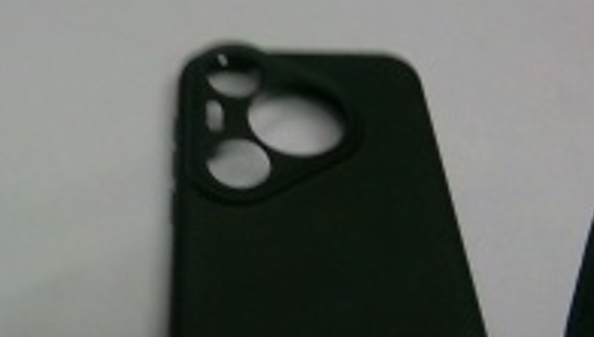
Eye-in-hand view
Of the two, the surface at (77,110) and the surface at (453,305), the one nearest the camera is the surface at (453,305).
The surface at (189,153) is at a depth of 17.9 centimeters.
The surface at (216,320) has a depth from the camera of 15.1 centimeters.
